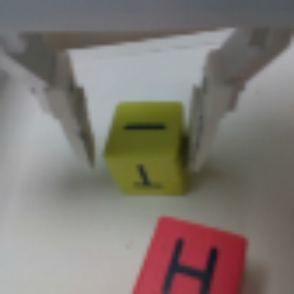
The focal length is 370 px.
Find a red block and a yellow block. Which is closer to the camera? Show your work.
Red block: at (183, 257), depth ≈ 13.1 cm
Yellow block: at (141, 155), depth ≈ 15.8 cm
Comparison: 13.1 < 15.8
Closer: red block
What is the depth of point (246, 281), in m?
0.156
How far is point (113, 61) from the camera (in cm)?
25.6
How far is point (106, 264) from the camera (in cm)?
17.2
